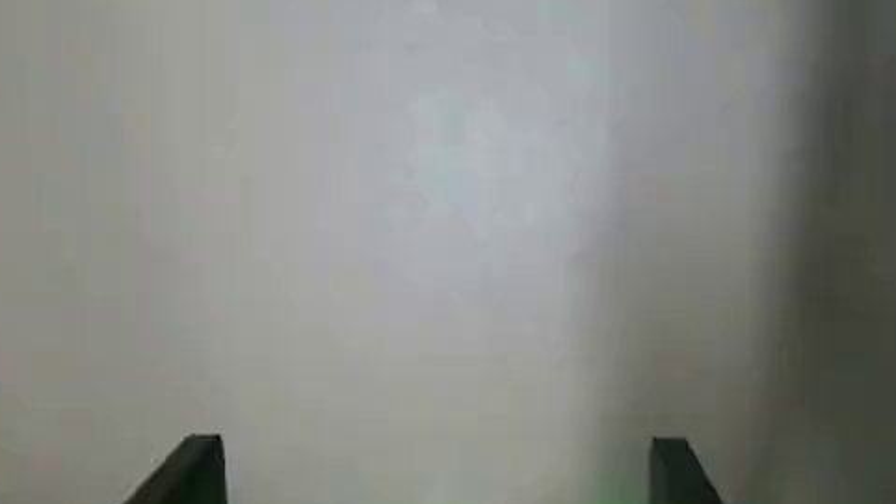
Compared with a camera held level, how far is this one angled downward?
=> approx. 62°
